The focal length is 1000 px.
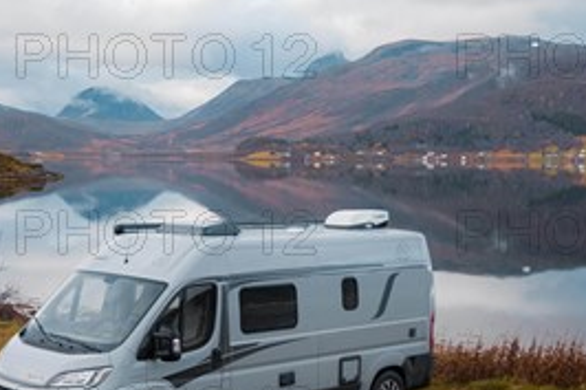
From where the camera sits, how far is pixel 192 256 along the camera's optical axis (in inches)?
474

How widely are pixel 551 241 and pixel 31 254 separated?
110 feet

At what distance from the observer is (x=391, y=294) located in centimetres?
1426

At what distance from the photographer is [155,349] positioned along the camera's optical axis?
1126 cm

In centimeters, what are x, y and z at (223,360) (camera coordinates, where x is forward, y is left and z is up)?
(1200, 84, -201)

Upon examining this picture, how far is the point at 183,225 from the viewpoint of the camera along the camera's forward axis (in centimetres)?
1283

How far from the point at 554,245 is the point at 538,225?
14328 mm

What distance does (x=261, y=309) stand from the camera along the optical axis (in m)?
12.5

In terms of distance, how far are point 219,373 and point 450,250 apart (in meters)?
48.3

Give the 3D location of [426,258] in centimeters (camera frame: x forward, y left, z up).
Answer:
(1493, -197, -96)

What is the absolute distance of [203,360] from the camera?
1178 centimetres

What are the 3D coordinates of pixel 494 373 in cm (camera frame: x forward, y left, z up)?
(1833, -369, -328)

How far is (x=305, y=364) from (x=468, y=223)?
67411 mm

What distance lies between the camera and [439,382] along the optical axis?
17.8 m

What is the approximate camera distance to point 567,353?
63.6 ft

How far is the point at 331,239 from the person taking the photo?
541 inches

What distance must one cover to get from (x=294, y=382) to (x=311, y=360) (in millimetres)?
415

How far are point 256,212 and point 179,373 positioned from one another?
2651 inches
